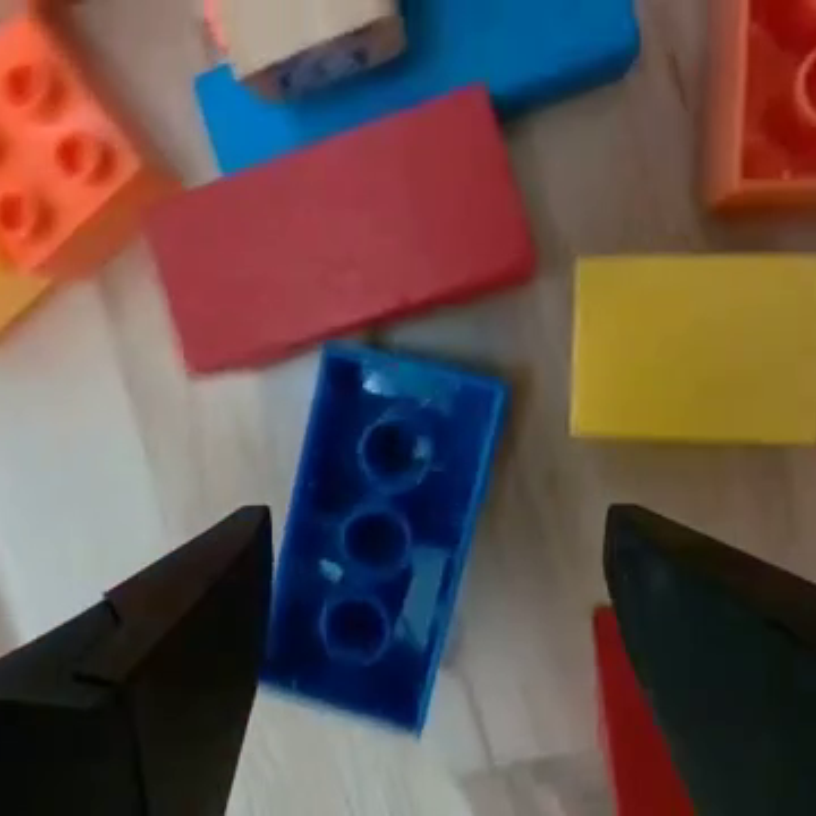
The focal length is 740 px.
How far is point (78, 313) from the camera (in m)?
0.157
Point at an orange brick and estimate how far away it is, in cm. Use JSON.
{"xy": [57, 180], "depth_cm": 13.3}
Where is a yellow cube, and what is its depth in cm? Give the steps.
Location: (697, 325)
Edges: (697, 441), (702, 258)
Apparent span = √((702 - 697)² + (441 - 258)²) = 183 px
Actual span ≈ 2.9 cm
Distance = focal length × actual span / apparent span = 740 × 2.9 / 183 = 11.7 cm
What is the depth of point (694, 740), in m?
0.083
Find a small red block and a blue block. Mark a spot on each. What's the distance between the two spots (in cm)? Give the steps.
Small red block: pixel (366, 230), depth ≈ 11.5 cm
Blue block: pixel (404, 420), depth ≈ 12.5 cm
Offset in the image plane ≈ 3.1 cm
Depth offset = 12.5 - 11.5 = 1.0 cm
Straight-line distance = √(offset in the image plane² + depth offset²) = √(3.1² + 1.0²) = 3.3 cm
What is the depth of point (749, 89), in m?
0.113
